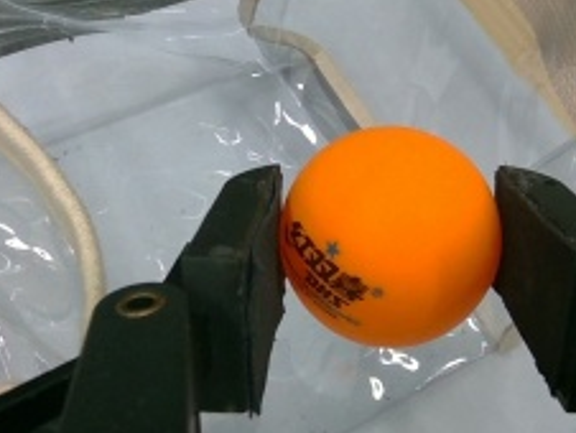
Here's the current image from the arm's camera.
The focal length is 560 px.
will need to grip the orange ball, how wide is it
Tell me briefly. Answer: Looks like 3.3 centimeters.
